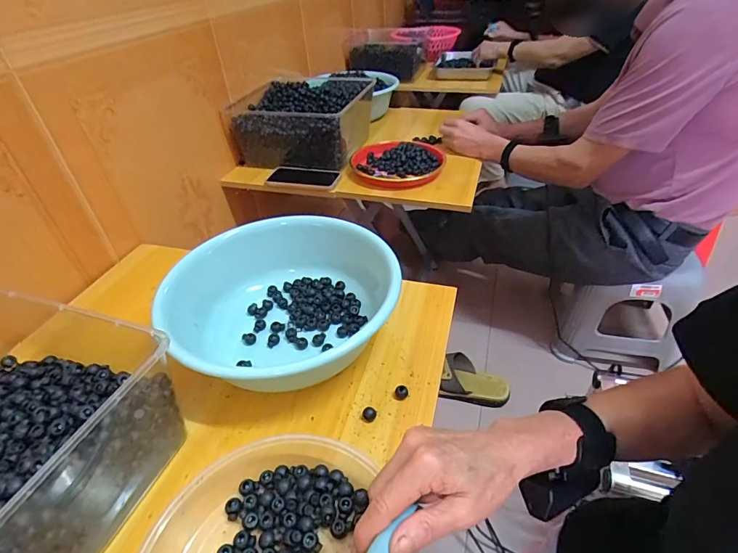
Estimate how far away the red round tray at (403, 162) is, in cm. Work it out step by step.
Edges: (349, 162), (445, 162)
Physical size ≈ 22.6 cm
Size in pixels = 445 - 349 = 96 px
Focal length ≈ 410 px
Depth = focal length * physical size / size in pixels = 410 * 22.6 / 96 = 96.5 cm
